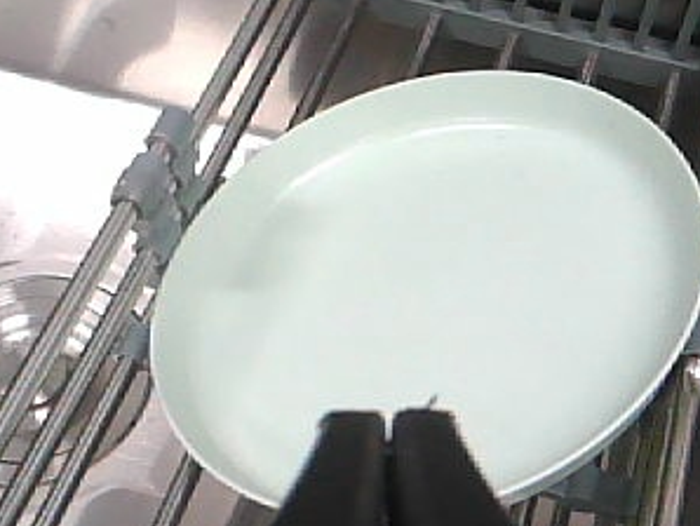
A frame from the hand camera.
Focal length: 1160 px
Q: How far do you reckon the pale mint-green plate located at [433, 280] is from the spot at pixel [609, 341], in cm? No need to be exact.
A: 7 cm.
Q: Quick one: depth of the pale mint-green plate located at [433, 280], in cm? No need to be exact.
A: 39 cm.
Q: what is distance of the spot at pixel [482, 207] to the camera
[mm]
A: 402 mm.
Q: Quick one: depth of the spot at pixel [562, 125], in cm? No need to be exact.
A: 40 cm.
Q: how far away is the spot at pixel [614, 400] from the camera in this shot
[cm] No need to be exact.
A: 33 cm.
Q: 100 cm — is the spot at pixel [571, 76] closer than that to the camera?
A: Yes.
